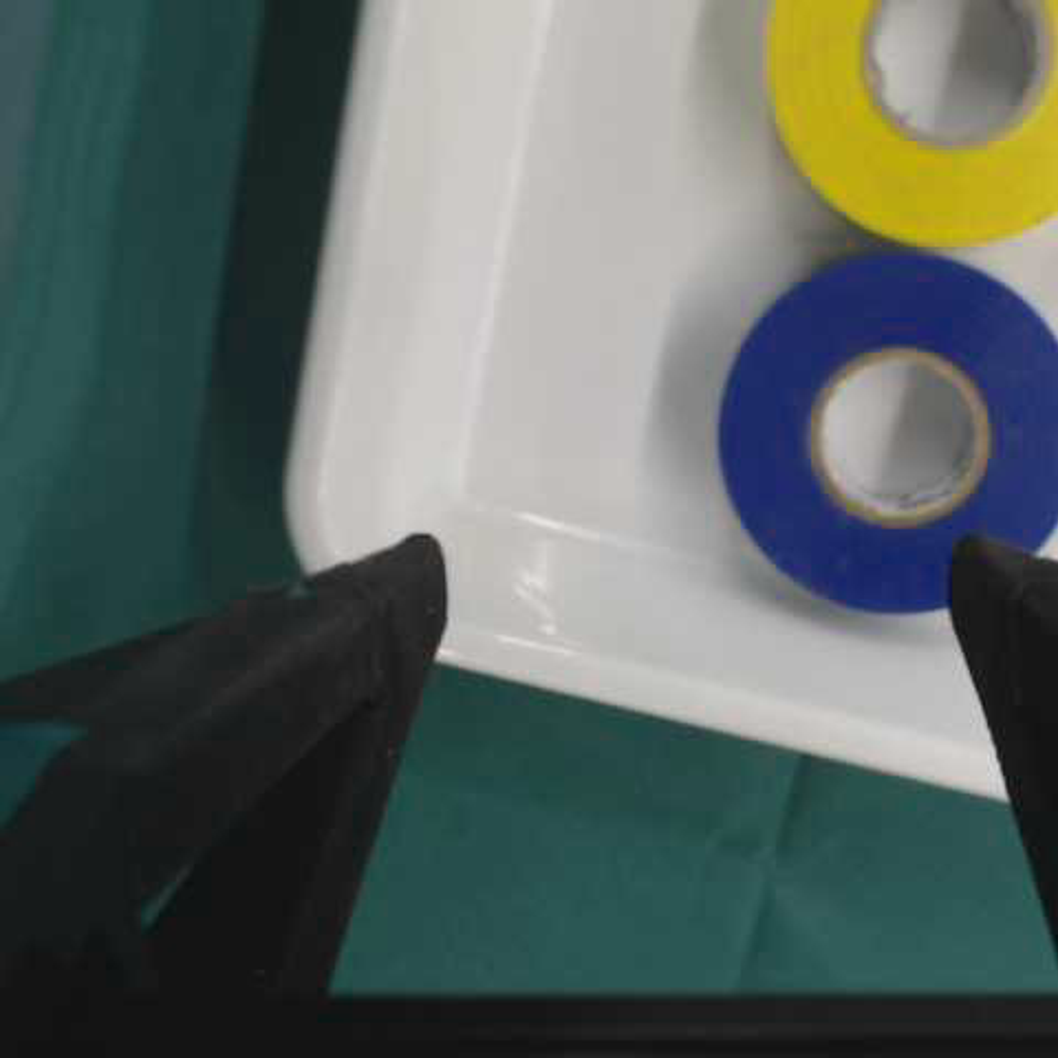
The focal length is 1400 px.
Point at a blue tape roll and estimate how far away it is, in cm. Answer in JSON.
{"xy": [933, 307], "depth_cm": 28.1}
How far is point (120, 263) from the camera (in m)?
0.31
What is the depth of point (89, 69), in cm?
30.1
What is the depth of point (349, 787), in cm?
13.9
